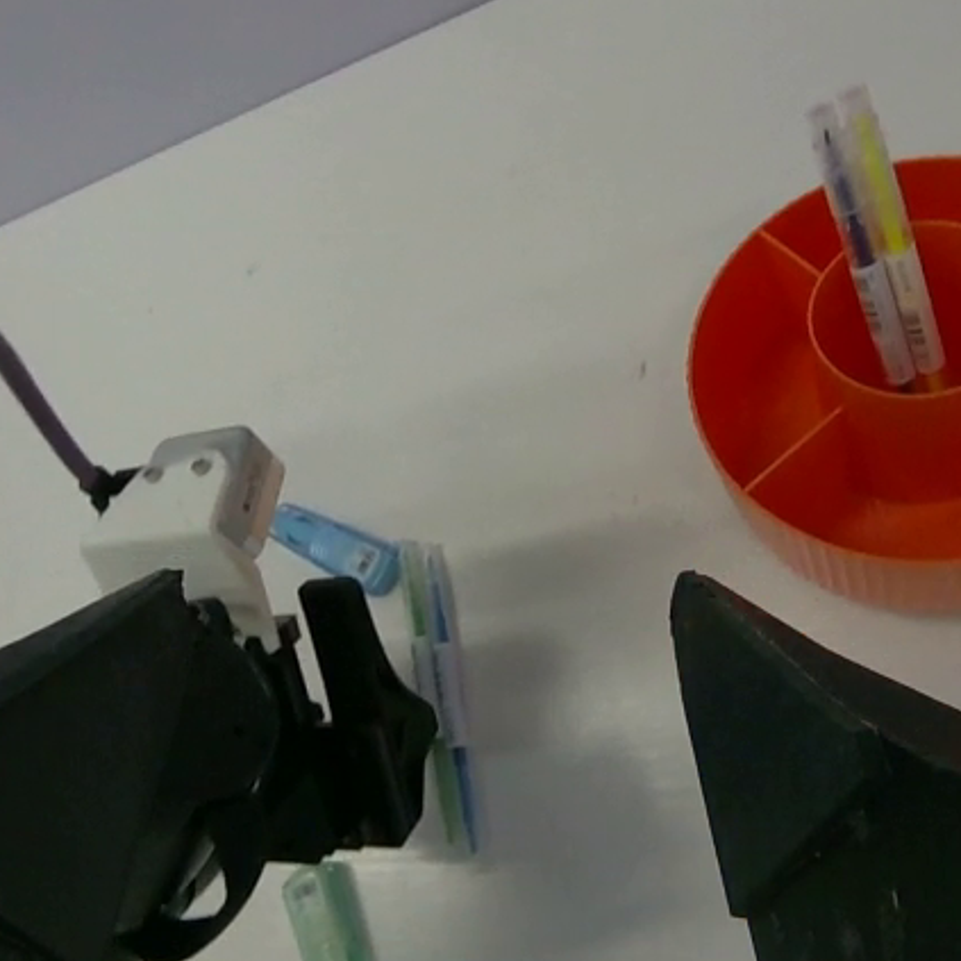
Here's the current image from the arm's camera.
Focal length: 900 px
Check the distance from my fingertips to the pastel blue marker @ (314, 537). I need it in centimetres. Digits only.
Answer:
32.4
